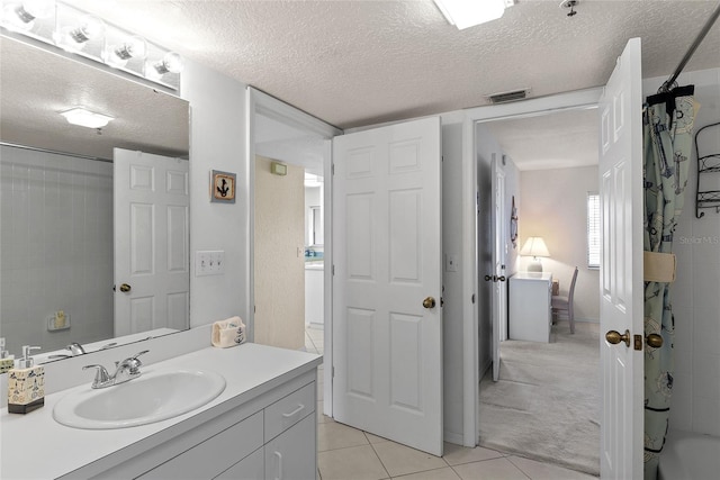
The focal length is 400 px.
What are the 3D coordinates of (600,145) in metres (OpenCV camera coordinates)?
(1.27, -0.50, 2.10)

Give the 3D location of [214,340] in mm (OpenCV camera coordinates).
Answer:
(-699, 480, 1907)

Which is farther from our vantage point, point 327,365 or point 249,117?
point 327,365

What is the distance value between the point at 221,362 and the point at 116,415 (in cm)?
41

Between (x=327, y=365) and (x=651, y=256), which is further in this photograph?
(x=327, y=365)

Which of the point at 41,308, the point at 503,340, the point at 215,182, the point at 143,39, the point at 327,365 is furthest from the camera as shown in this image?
the point at 503,340

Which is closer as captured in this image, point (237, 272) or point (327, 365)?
point (237, 272)

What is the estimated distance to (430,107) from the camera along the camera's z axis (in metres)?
2.52

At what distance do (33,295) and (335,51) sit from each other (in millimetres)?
1478

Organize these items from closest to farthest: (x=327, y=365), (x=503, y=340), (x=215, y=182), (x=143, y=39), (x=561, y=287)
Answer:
(x=143, y=39) < (x=215, y=182) < (x=327, y=365) < (x=503, y=340) < (x=561, y=287)

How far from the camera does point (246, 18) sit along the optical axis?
4.90 feet

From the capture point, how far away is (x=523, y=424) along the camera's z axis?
2.81m

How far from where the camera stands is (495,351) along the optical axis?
11.9 feet

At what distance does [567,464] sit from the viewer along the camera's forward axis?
2309 millimetres

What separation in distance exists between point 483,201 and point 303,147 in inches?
71.8

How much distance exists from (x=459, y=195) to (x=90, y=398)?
84.1 inches

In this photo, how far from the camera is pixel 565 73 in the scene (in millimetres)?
2004

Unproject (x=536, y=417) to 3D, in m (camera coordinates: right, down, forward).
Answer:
(1.29, 1.30, 2.91)

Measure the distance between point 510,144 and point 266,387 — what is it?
12.9 feet

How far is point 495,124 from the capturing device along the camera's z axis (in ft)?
11.8

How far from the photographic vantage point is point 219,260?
198 cm

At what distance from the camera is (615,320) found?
5.63ft

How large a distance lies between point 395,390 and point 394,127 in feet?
5.59
